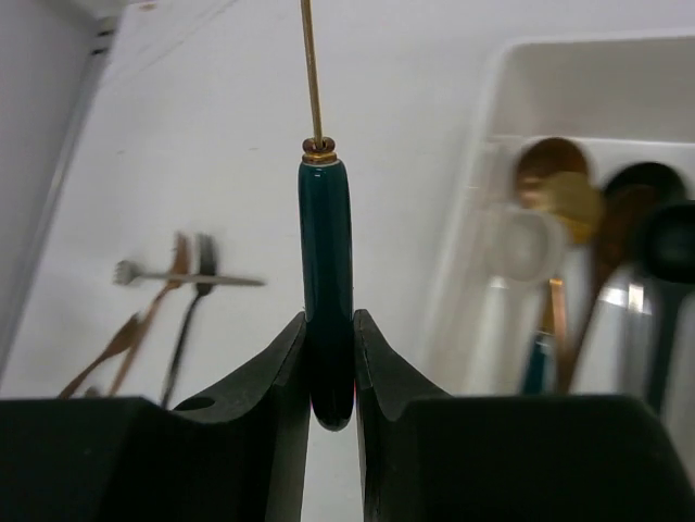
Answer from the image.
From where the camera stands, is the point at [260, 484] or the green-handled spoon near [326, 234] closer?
The point at [260, 484]
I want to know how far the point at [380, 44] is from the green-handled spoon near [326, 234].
Around 0.340 m
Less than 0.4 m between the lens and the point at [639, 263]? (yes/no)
Yes
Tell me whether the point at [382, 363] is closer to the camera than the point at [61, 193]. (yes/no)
Yes
